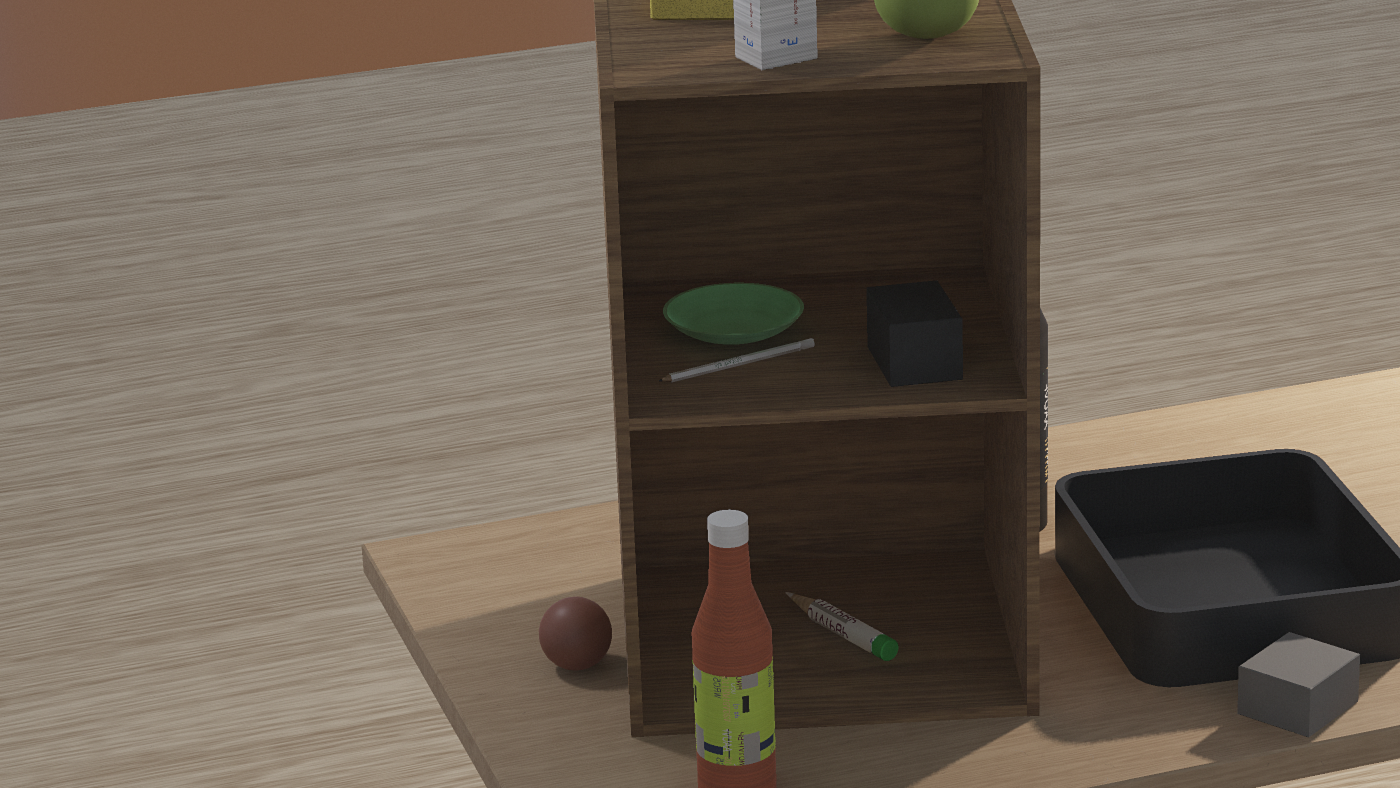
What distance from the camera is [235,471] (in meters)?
5.534

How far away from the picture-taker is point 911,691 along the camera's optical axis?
2869mm

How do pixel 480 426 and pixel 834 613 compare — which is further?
pixel 480 426

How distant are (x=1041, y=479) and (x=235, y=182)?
12.562 ft

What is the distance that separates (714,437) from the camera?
304.9 centimetres

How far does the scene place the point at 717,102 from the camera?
293.3 centimetres

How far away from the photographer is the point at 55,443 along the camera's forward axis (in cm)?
565.7

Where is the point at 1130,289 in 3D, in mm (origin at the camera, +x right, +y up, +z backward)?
(728, 177, -6095)

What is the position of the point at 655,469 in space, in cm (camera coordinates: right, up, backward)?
(-3.8, -6.4, -305.8)

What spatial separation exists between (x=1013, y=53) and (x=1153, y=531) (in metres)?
0.619

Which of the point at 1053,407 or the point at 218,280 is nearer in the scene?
the point at 1053,407

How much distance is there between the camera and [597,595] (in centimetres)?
307.0

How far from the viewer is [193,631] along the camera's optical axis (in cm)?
503.6

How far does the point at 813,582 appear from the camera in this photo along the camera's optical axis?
305.6 centimetres

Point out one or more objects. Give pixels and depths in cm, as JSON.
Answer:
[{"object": "pencil", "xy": [738, 360], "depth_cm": 281.4}, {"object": "marker", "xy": [847, 627], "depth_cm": 294.3}]

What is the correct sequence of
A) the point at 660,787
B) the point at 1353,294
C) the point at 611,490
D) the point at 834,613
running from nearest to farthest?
the point at 660,787, the point at 834,613, the point at 611,490, the point at 1353,294

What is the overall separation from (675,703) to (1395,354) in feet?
10.364

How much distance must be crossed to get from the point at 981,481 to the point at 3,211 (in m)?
3.908
